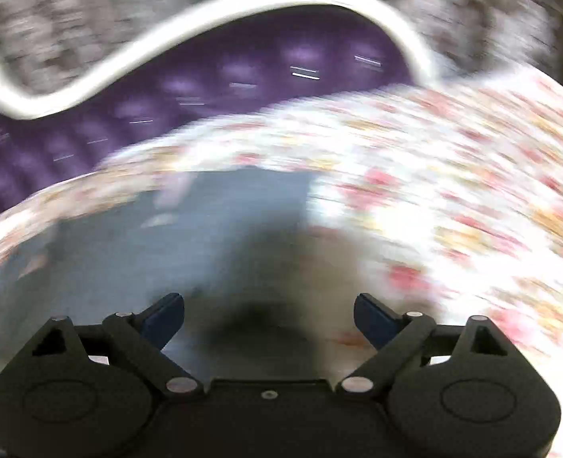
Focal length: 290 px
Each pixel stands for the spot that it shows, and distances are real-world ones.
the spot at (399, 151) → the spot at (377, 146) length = 0.9 in
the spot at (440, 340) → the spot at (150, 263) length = 7.4 in
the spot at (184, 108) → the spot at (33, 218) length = 11.5 in
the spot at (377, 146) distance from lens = 10.4 in
